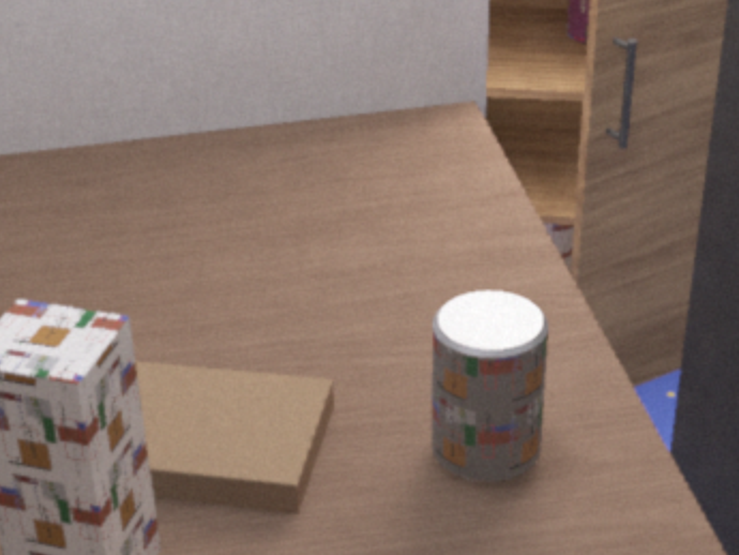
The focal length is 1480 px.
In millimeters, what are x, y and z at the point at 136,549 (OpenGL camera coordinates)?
(-145, -170, -908)

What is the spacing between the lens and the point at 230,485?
3.199 ft

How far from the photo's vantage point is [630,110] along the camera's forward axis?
181.5cm

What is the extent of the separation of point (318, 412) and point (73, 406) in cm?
26.0

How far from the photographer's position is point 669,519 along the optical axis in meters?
0.971

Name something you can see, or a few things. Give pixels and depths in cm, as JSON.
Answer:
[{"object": "can", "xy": [489, 386], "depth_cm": 95.7}, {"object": "box", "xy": [65, 455], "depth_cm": 82.9}]

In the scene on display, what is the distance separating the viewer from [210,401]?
1.043 metres

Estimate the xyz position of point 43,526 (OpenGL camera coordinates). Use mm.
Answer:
(-194, -149, -866)

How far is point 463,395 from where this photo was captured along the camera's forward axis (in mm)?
966

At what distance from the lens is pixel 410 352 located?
1135 millimetres

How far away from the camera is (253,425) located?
1.020 meters

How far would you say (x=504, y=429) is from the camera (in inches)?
38.43
